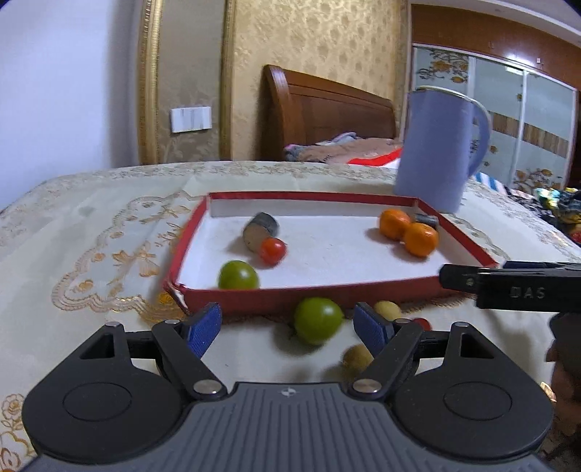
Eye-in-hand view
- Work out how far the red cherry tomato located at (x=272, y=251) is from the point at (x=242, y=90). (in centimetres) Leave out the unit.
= 106.5
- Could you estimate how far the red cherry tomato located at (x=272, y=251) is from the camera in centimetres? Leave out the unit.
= 25.8
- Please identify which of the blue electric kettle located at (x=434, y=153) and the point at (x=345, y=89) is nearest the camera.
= blue electric kettle located at (x=434, y=153)
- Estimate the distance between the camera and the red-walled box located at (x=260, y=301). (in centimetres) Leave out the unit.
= 19.0
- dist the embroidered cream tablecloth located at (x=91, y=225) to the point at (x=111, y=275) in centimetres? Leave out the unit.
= 14.4
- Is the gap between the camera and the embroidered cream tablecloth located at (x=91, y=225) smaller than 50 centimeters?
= Yes
